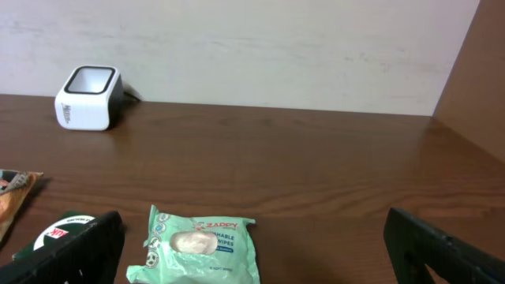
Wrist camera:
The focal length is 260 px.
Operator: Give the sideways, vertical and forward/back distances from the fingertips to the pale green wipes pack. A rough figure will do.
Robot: 2 inches left, 5 inches down and 4 inches forward
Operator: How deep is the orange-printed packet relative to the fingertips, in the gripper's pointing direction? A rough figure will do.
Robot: Roughly 7 inches
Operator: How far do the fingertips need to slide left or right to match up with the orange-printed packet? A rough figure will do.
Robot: 11 inches left
